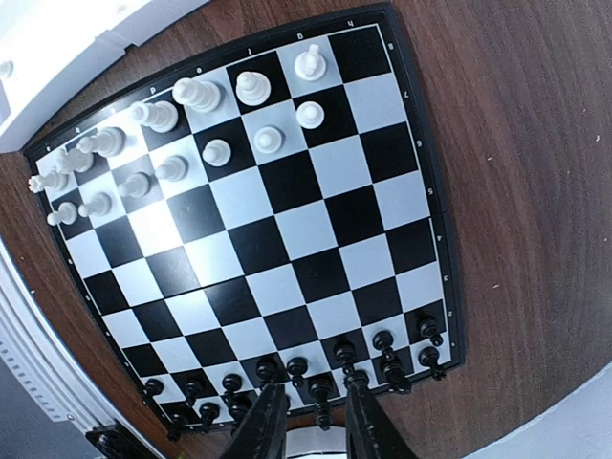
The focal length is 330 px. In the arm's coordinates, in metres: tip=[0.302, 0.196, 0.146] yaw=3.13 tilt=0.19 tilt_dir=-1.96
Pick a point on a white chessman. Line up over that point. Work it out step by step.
White chessman: pixel (189, 93)
Spot straight below the gripper: (302, 268)
Gap right in the image ≈ -0.052 m
Gap up in the image ≈ 0.105 m
Image right, in the arm's axes = (cos(yaw), sin(yaw)) = (cos(3.13), sin(3.13)) = (-1.000, 0.012)
Image up, in the arm's axes = (-sin(yaw), cos(yaw)) = (-0.012, -1.000)
Move = gap right * image right + gap up * image up = -0.052 * (-1.000, 0.012) + 0.105 * (-0.012, -1.000) = (0.051, -0.106) m
Target = tip + move = (0.302, 0.196) + (0.051, -0.106) = (0.353, 0.090) m
Distance to move = sqrt(0.051^2 + (-0.106)^2) = 0.118 m
Lined up before moving (within 0.02 m)? 0.118 >= 0.02, so no
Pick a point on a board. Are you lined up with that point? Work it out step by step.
Board: pixel (300, 249)
Spot straight below the gripper: (302, 268)
Gap right in the image ≈ 0.000 m
Gap up in the image ≈ 0.013 m
Image right, in the arm's axes = (cos(yaw), sin(yaw)) = (cos(3.13), sin(3.13)) = (-1.000, 0.012)
Image up, in the arm's axes = (-sin(yaw), cos(yaw)) = (-0.012, -1.000)
Move = gap right * image right + gap up * image up = 0.000 * (-1.000, 0.012) + 0.013 * (-0.012, -1.000) = (0.000, -0.013) m
Target = tip + move = (0.302, 0.196) + (0.000, -0.013) = (0.302, 0.183) m
Distance to move = sqrt(0.000^2 + (-0.013)^2) = 0.013 m
Lined up (within 0.02 m)? 0.013 < 0.02, so yes
